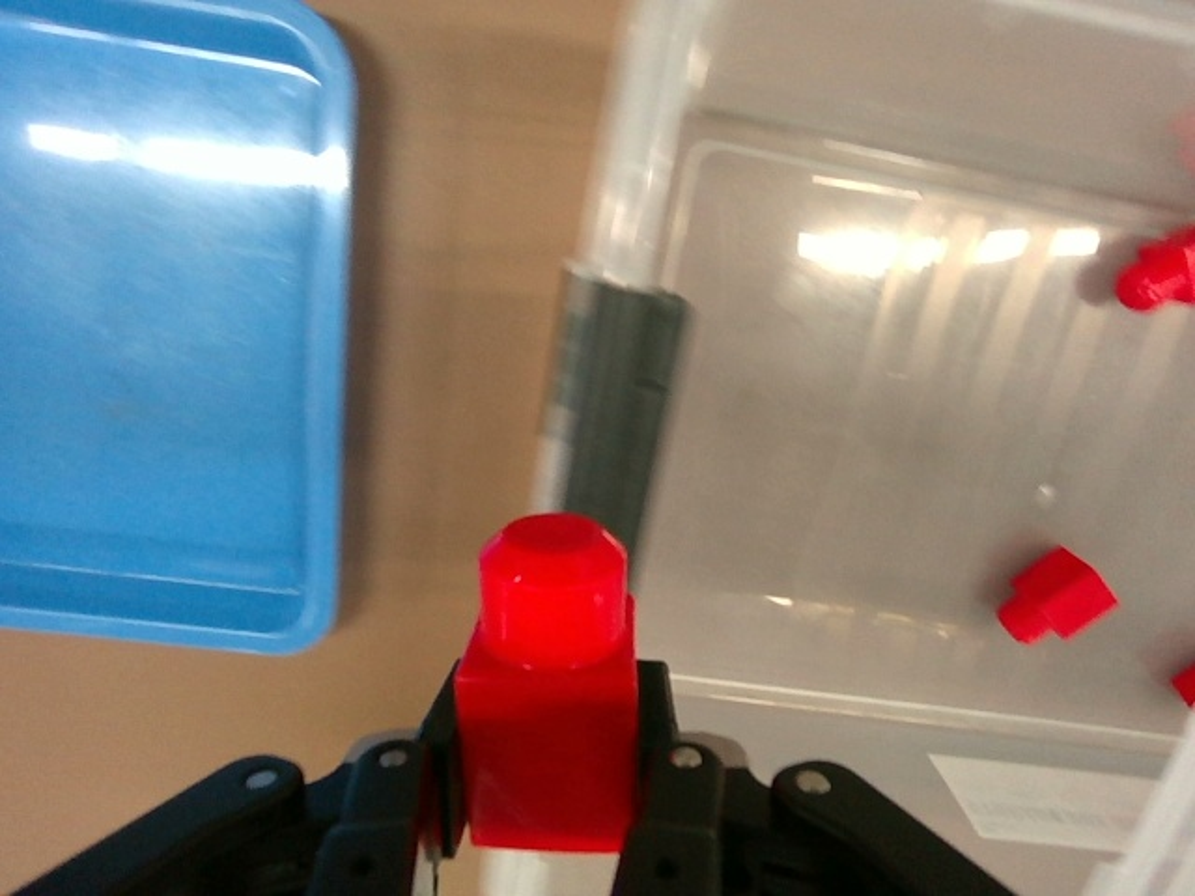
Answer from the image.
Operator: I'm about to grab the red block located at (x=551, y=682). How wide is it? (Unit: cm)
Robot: That'd be about 3.2 centimeters.
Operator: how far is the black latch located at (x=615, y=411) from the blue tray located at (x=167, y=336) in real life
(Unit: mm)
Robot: 282 millimeters
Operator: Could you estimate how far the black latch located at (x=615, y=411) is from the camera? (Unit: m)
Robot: The depth is 0.227 meters.
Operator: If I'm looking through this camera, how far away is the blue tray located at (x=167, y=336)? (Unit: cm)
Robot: I'd say 37.8 centimeters.
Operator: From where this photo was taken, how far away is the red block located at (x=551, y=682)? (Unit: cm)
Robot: Maybe 12.4 centimeters.
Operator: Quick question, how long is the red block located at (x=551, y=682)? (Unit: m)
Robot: 0.060 meters end to end.
